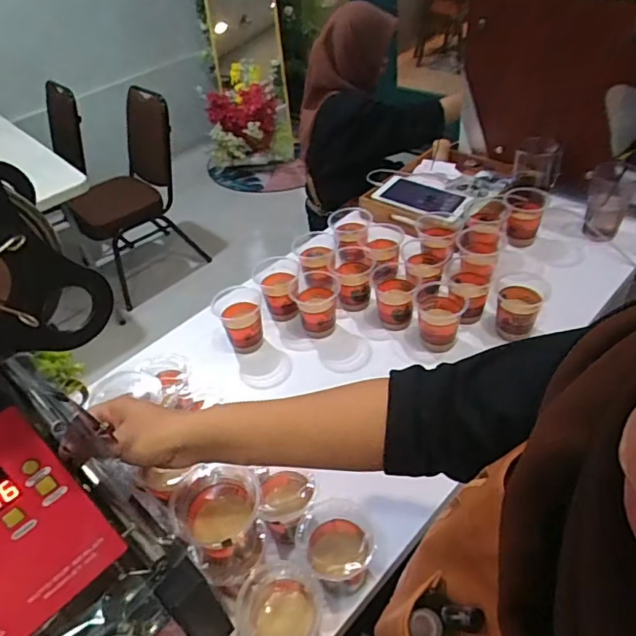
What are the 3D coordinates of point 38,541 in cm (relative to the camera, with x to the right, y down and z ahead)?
(-21.0, 16.8, 39.3)

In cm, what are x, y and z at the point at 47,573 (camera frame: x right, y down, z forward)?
(-20.8, 19.7, 40.3)

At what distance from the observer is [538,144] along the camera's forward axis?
1.14m

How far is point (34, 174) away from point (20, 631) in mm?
2467

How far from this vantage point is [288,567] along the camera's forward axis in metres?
0.58

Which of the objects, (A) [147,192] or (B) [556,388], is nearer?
(B) [556,388]

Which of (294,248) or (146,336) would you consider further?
(146,336)

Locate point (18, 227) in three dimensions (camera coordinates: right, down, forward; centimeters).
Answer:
(-16.5, -5.0, 28.9)

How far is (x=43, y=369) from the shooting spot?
0.76 m

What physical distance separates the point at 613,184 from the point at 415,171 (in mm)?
430

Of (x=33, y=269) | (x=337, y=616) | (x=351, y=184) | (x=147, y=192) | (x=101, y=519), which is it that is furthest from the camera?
(x=147, y=192)

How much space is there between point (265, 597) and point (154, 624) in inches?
5.07

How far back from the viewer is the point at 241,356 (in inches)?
37.01

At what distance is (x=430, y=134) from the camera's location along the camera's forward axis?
1.56 metres

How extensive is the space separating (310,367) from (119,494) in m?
0.44

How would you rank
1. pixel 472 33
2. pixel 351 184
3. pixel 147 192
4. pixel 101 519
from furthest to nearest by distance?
pixel 147 192
pixel 351 184
pixel 472 33
pixel 101 519

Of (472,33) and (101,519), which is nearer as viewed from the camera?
(101,519)

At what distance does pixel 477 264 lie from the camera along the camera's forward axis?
0.96 metres

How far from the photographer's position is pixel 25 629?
0.40 meters

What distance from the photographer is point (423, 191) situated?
121.3 centimetres

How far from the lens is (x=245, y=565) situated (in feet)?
1.91

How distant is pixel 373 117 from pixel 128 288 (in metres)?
1.50

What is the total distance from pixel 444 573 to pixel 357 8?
4.797 feet
